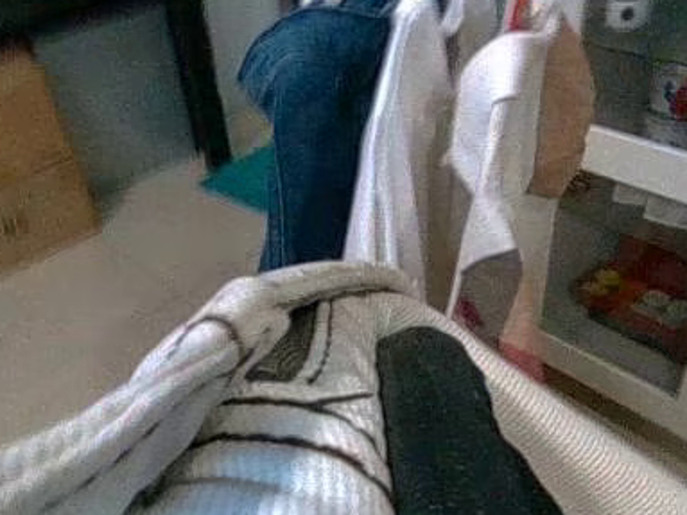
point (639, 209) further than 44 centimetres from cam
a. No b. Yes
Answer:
b
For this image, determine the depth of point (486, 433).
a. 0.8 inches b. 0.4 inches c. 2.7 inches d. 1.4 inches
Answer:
c
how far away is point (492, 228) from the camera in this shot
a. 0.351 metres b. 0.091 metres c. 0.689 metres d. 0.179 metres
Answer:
a
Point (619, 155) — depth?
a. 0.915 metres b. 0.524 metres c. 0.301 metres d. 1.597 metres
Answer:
a
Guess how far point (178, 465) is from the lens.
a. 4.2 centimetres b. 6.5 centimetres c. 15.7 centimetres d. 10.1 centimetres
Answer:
b
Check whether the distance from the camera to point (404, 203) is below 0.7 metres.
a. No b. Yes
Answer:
b
